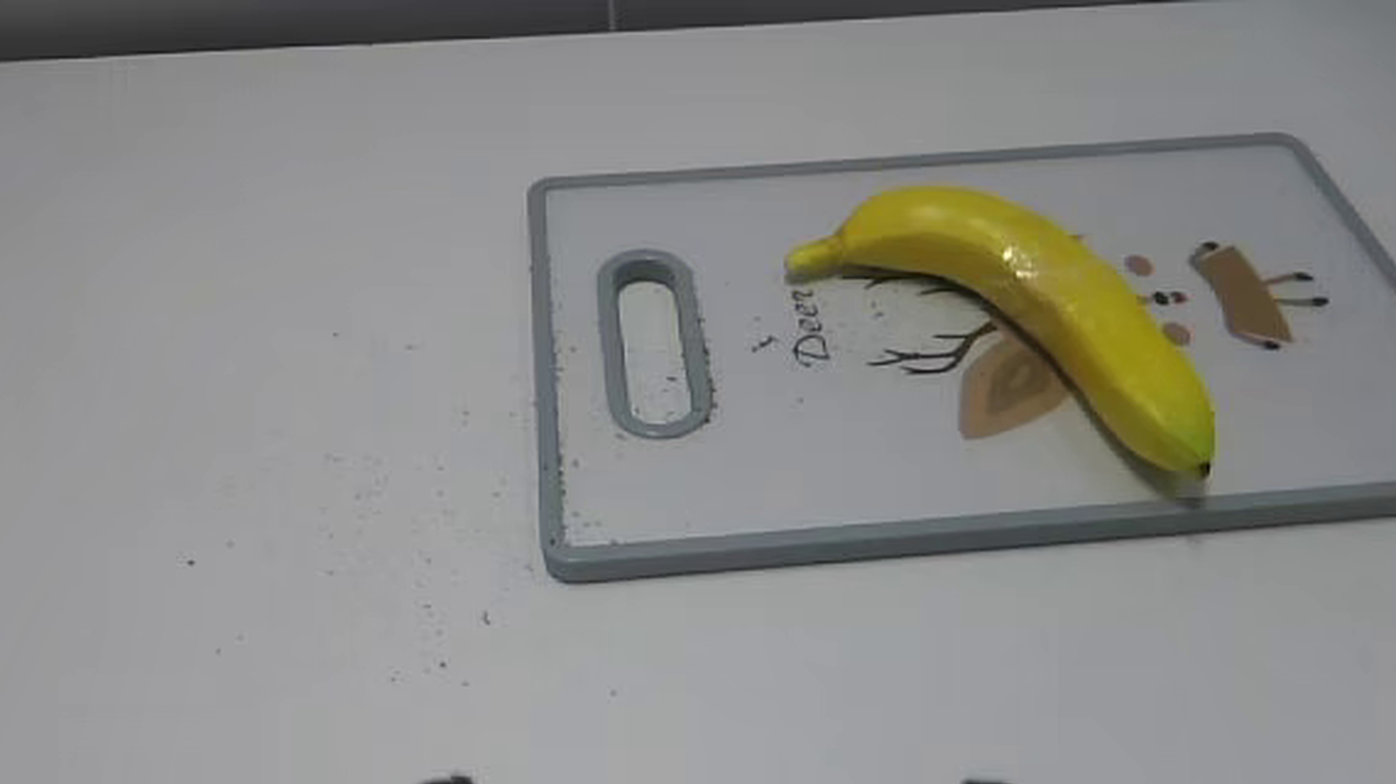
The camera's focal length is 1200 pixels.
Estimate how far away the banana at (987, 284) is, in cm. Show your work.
Actual span ≈ 16.1 cm
Edge pixels: (853, 215), (1208, 397)
Span in the image = √((1208 − 853)² + (397 − 215)²) = 399 px
Distance from the camera = focal length × actual span / span in the image = 1200 × 16.1 / 399 = 48.4 cm
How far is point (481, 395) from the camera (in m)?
0.484
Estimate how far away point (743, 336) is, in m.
0.496
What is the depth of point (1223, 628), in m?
0.402
